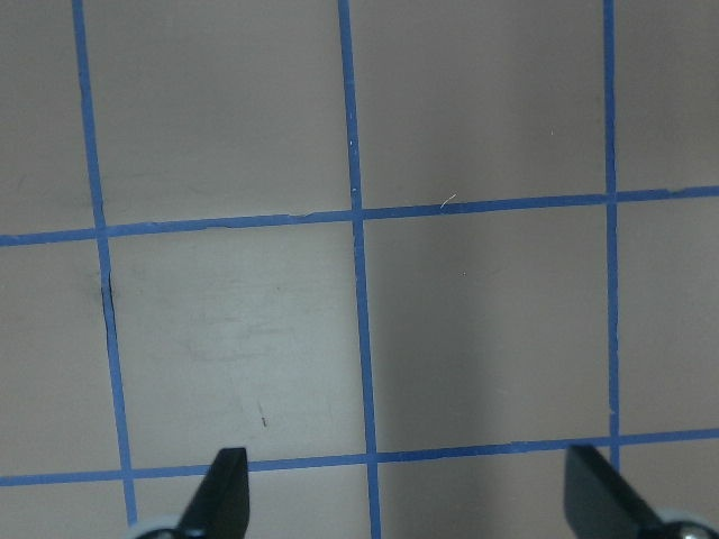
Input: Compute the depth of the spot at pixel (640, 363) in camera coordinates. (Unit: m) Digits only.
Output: 0.509
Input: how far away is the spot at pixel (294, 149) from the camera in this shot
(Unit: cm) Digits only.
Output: 48.6
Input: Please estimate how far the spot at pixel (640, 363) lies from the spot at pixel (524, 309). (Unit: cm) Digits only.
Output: 12.9
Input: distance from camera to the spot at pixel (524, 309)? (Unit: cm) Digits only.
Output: 50.2
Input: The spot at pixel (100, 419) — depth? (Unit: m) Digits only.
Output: 0.506
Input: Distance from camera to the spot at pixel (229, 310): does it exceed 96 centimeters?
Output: no
